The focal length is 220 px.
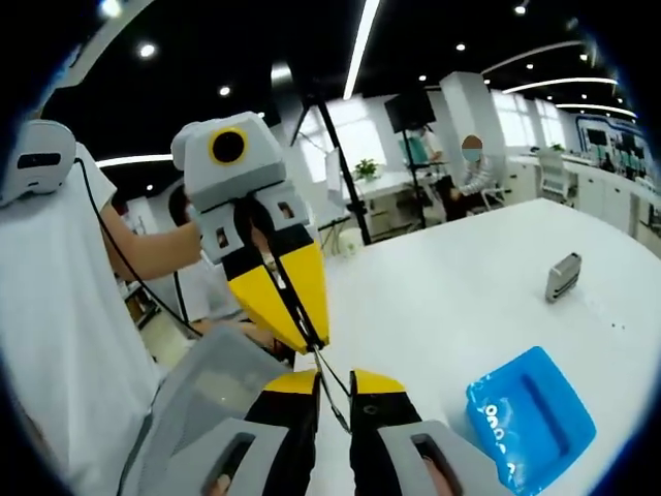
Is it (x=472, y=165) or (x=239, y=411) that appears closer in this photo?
(x=239, y=411)

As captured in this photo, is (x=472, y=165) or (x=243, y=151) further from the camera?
(x=472, y=165)

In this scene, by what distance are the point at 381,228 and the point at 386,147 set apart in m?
2.06

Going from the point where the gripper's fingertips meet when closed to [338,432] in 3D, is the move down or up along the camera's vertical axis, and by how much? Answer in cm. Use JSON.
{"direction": "down", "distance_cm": 16.1}

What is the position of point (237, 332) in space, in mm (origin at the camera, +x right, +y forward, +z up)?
(-157, 321, -111)

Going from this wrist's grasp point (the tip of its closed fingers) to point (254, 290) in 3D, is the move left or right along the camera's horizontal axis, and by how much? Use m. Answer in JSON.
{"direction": "left", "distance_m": 0.047}

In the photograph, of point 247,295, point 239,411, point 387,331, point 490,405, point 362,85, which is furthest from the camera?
point 362,85

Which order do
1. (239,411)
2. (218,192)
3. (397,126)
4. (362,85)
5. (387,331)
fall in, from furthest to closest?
(362,85)
(397,126)
(387,331)
(239,411)
(218,192)

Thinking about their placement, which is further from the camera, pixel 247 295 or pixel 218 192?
pixel 218 192

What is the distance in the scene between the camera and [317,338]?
0.11m

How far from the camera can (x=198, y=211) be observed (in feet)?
0.46

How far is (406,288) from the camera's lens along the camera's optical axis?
1.548ft

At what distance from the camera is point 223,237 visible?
13.1 cm

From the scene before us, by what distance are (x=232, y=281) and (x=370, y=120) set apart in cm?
471.5

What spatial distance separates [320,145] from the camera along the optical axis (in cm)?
386.0

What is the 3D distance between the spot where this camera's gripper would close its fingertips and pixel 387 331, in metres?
0.27

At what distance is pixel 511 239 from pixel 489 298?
30.0cm

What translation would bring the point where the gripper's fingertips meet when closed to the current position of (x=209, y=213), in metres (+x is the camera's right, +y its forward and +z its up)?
(-0.095, 0.014, 0.099)

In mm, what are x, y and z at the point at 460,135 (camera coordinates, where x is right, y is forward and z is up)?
(2413, 3110, 2445)

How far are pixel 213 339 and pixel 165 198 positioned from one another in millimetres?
5155

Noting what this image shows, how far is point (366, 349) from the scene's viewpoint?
0.35 m

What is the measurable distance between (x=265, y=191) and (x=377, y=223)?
3390mm

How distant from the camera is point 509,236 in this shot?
0.50 metres

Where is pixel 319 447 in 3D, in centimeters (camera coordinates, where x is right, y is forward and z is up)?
(-1.8, 21.0, -23.9)

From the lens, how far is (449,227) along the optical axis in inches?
27.29

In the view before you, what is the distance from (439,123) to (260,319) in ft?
16.65

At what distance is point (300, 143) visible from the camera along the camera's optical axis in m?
3.95
